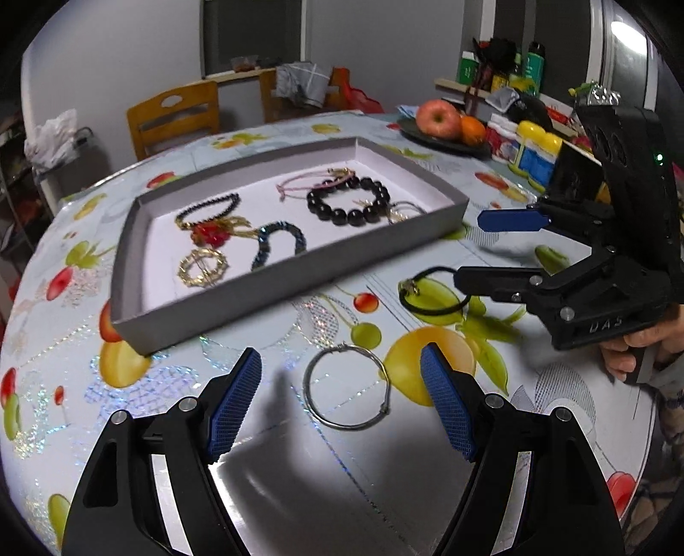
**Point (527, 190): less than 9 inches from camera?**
No.

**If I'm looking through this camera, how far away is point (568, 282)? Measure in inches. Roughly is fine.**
About 4 inches.

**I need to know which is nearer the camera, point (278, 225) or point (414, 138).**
Point (278, 225) sits closer.

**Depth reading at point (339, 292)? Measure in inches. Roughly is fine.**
Roughly 7 inches from the viewpoint.

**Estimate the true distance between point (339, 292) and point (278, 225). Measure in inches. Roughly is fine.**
Just about 4 inches.

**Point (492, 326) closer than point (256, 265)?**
Yes.

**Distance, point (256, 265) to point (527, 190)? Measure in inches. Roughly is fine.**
It's about 17 inches.

